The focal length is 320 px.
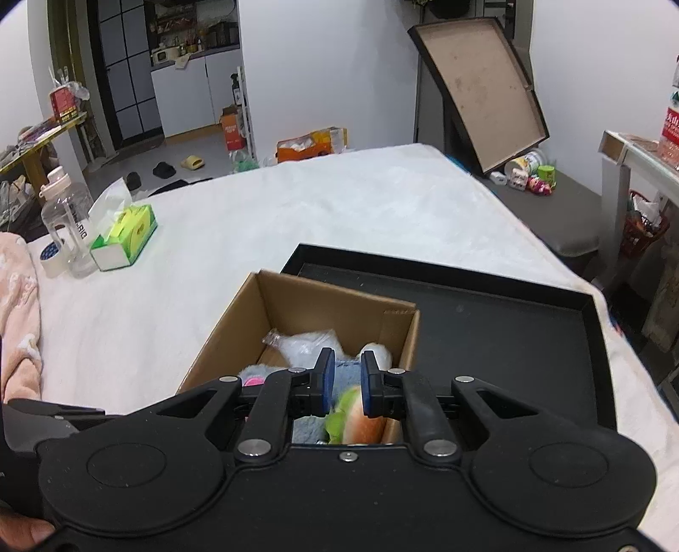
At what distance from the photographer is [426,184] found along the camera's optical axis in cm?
61.8

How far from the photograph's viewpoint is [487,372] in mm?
314

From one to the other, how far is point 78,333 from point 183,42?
2.914 m

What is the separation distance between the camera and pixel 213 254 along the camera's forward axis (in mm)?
485

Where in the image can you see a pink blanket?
(17, 314)

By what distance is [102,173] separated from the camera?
6.855ft

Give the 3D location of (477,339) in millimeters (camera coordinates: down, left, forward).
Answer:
(71, -152, 344)

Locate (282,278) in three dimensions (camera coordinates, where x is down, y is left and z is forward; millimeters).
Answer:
(0, 59, 280)

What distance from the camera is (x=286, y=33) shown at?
1.137 metres

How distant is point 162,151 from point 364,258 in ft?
8.524

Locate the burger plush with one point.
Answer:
(357, 421)

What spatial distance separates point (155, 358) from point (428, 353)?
331 millimetres

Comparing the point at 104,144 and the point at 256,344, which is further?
the point at 104,144

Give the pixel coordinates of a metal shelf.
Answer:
[637, 157]

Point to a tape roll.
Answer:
(53, 257)

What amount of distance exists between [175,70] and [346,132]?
1.695 m

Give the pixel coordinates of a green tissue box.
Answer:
(125,236)

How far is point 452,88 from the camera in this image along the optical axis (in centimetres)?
63.7

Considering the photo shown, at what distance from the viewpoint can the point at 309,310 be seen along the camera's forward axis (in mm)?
296

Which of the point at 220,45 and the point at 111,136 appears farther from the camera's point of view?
the point at 111,136

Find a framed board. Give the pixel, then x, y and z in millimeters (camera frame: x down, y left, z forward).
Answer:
[480, 85], at (-513, -351, 671)

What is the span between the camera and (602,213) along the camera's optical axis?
430 millimetres

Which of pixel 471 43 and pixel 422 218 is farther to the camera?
pixel 471 43
